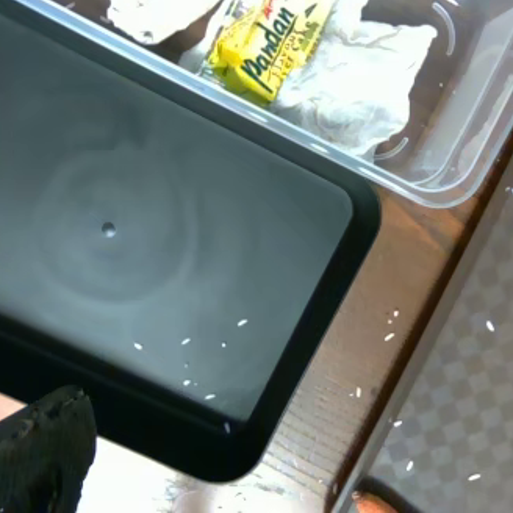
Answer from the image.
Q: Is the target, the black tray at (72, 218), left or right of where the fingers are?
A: left
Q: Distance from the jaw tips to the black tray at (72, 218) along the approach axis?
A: 198mm
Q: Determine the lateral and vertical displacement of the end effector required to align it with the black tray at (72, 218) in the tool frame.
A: left: 143mm / down: 51mm
